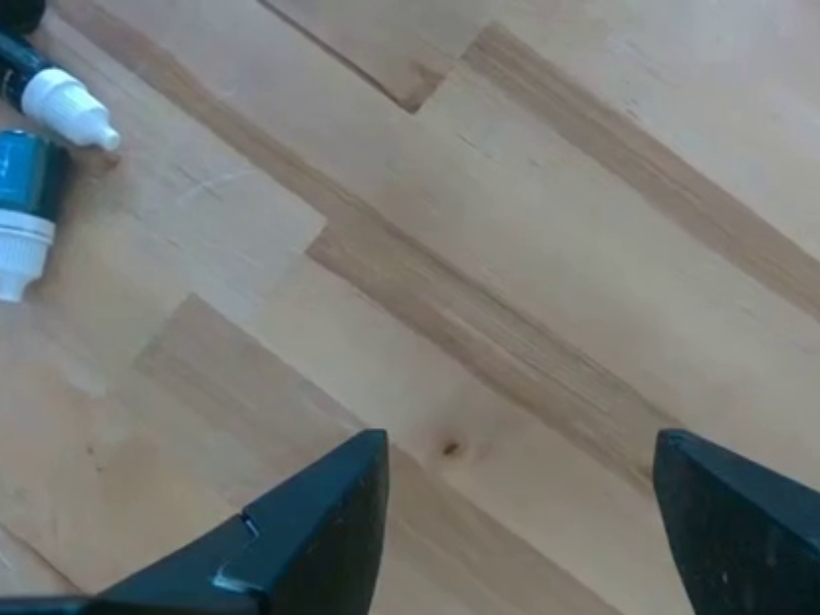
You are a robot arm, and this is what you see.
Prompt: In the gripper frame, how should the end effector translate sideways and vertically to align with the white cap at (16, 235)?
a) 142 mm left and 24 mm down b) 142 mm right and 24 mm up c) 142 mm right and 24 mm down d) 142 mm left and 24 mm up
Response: d) 142 mm left and 24 mm up

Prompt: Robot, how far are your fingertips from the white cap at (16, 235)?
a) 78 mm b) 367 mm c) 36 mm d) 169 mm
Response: d) 169 mm

